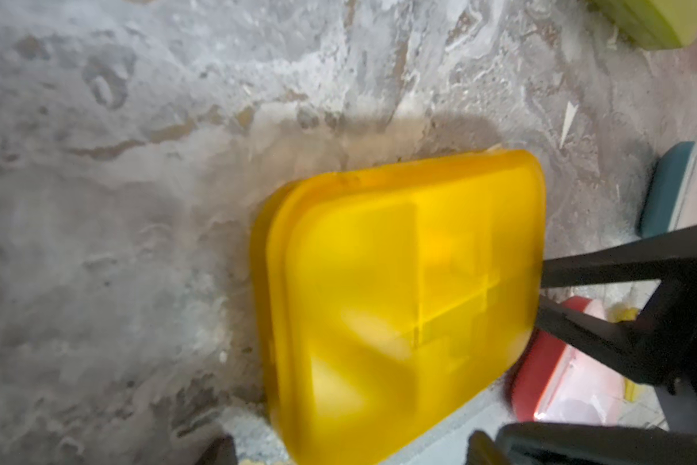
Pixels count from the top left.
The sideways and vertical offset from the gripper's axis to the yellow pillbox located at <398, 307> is 0.4 inches right and 1.2 inches up.
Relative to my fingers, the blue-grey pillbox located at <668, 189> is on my right.
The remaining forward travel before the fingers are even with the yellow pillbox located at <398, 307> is 0.4 inches.
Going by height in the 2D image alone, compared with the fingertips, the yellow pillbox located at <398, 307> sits higher.
